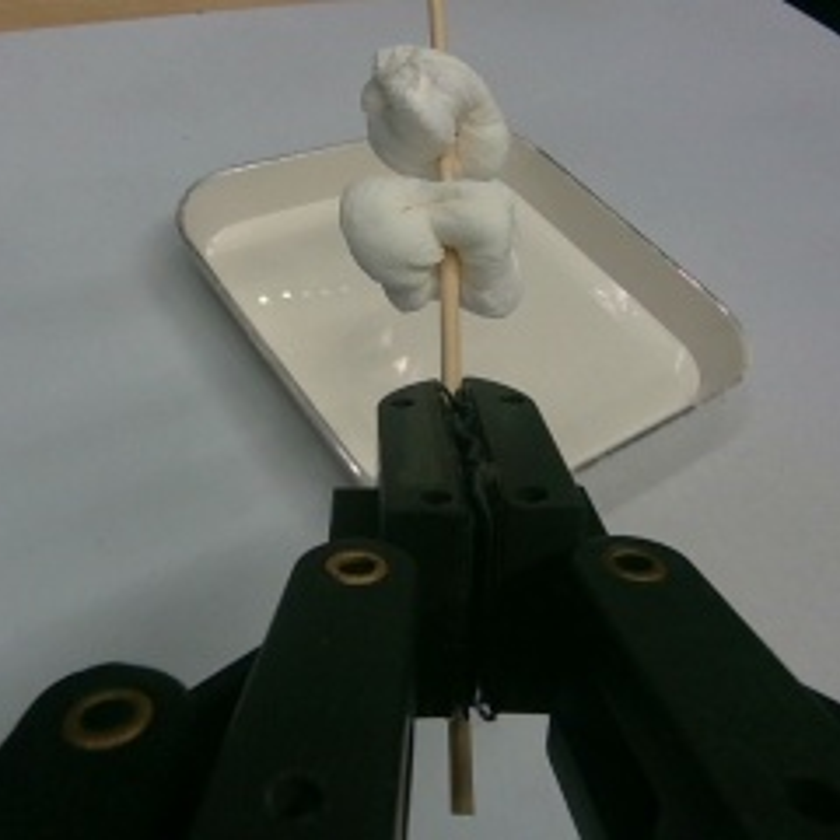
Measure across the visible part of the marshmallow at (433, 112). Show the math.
True size ≈ 1.7 cm
Opposite edges: (369, 112), (498, 112)
Size in the image = 498 − 369 = 129 px
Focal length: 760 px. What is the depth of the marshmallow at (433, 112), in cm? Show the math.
Depth = focal length × true size ÷ size in the image = 760 × 1.7 ÷ 129 = 10.0 cm
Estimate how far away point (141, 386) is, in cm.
21.5
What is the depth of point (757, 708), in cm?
5.4
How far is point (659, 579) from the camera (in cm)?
7.1
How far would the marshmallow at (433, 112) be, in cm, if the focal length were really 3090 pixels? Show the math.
Depth = focal length × true size ÷ size in the image = 3090 × 1.7 ÷ 129 = 40.7 cm
